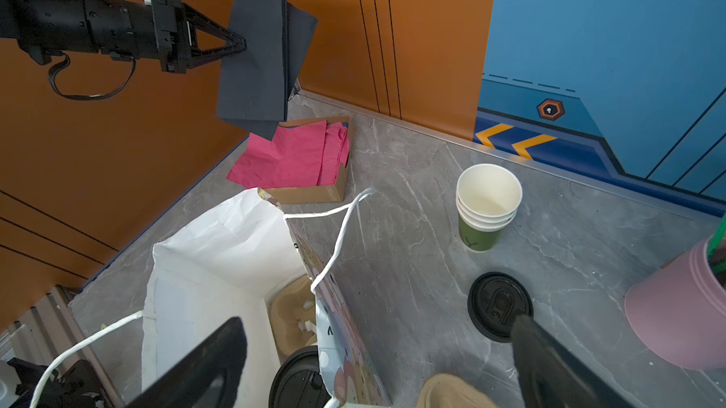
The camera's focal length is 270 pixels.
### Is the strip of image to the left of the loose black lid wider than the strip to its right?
yes

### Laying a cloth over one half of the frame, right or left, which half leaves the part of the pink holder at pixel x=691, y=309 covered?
right

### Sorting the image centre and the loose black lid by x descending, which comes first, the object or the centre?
the object

